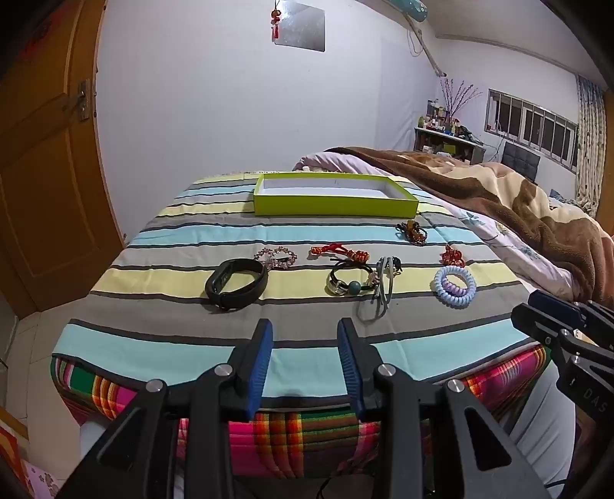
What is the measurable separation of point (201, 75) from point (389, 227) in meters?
1.309

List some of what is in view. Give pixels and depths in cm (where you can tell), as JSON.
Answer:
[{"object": "cluttered shelf", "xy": [448, 138], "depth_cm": 194.3}, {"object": "red knotted cord", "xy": [338, 251]}, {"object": "striped cloth", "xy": [161, 338], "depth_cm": 16.7}, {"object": "black wristband", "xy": [236, 284]}, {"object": "plaid cloth", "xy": [299, 430], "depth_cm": 12.2}, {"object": "empty lime-green box", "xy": [336, 204], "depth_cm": 35.7}]

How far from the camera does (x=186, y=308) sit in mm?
200

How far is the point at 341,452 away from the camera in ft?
0.389

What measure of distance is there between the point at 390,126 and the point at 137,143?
2.045 metres

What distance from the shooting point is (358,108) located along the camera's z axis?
1.560 metres

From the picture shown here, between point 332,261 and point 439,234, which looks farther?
point 439,234

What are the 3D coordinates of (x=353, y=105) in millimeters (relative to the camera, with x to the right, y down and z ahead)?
(389, -1235, 1518)

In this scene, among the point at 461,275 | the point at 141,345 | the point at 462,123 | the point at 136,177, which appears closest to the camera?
the point at 141,345

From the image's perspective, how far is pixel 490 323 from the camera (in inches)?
7.22

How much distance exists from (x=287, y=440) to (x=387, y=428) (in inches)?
3.91

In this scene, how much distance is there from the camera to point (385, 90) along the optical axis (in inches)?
62.31

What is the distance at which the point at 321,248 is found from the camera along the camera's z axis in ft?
0.917

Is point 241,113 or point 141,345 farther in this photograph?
point 241,113

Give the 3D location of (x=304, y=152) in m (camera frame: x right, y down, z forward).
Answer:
(0.010, -0.779, 1.534)

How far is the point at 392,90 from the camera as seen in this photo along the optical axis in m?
1.619

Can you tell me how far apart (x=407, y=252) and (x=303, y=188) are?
0.885ft

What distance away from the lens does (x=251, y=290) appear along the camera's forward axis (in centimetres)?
20.6
